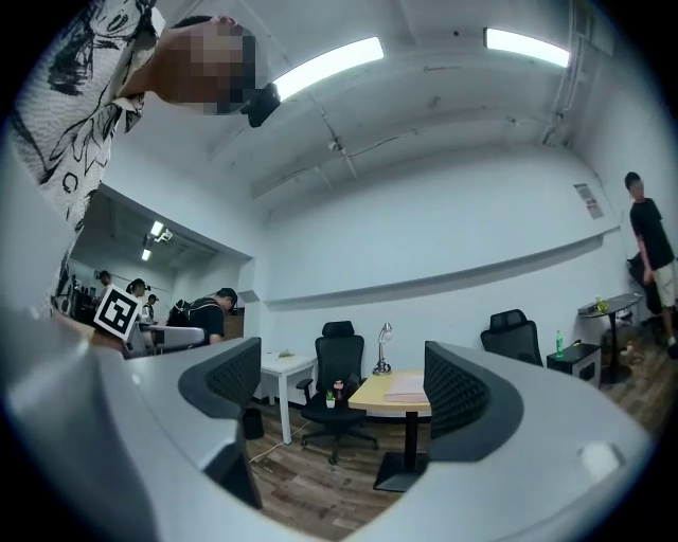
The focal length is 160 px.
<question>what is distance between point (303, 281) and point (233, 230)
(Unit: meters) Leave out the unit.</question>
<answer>1.268</answer>
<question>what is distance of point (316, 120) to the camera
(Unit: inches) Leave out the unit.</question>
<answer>59.2</answer>
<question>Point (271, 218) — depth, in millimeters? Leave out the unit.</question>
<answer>2662</answer>
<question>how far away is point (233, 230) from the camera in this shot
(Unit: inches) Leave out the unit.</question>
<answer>79.2</answer>
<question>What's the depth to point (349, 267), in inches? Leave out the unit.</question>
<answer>69.5</answer>
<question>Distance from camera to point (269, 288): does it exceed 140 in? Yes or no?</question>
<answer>no</answer>
